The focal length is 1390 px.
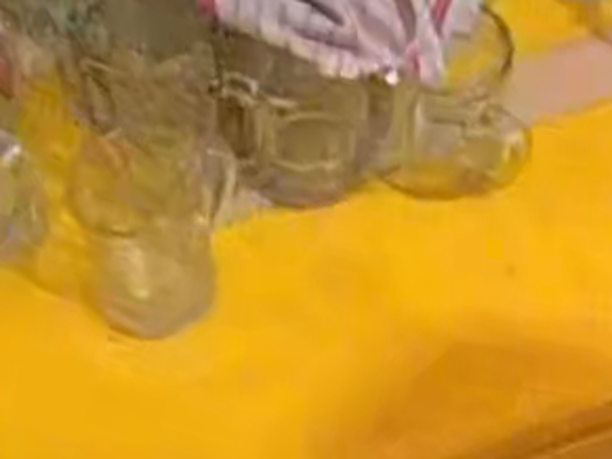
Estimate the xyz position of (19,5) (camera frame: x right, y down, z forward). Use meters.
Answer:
(-0.163, -0.128, 0.790)

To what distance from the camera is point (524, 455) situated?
1.049 meters

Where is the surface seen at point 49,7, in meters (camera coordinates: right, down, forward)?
(-0.147, -0.127, 0.795)

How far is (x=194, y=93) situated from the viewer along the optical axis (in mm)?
858

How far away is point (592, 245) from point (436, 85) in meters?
0.285

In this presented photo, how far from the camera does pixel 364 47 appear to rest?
0.672 m

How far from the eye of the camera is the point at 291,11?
65.8 cm

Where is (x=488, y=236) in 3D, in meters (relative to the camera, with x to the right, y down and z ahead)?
(0.125, 0.005, 0.943)

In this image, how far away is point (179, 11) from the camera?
81.7 centimetres

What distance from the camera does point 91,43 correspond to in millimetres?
816

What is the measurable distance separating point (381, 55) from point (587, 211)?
30.5cm

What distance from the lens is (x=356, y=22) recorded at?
26.34 inches

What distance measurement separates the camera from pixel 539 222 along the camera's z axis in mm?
936

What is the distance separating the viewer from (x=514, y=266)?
0.965m

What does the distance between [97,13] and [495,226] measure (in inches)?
12.06
